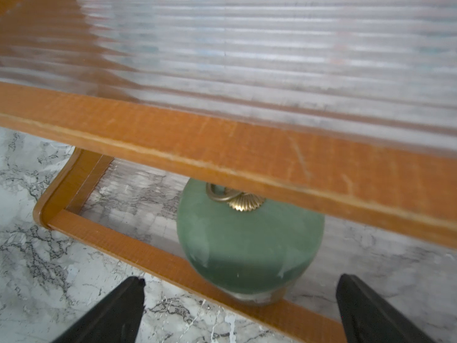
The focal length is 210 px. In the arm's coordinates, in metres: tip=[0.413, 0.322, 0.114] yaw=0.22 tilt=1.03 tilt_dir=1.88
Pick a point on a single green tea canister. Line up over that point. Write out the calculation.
Single green tea canister: at (249, 240)
Going straight down, the gripper lands at: (246, 291)
Offset right in the picture ~ 0.002 m
Offset up in the picture ~ 0.019 m
Picture right, in the arm's axes = (cos(yaw), sin(yaw)) = (cos(0.22), sin(0.22)) = (0.976, 0.218)
Picture up, in the arm's axes = (-sin(yaw), cos(yaw)) = (-0.218, 0.976)
Move = offset right * picture right + offset up * picture up = 0.002 * (0.976, 0.218) + 0.019 * (-0.218, 0.976) = (-0.002, 0.019) m
Target = tip + move = (0.413, 0.322) + (-0.002, 0.019) = (0.411, 0.341) m
Distance to move = sqrt((-0.002)**2 + 0.019**2) = 0.019 m
Already lined up (within 0.02 m)? 0.019 < 0.02, so yes
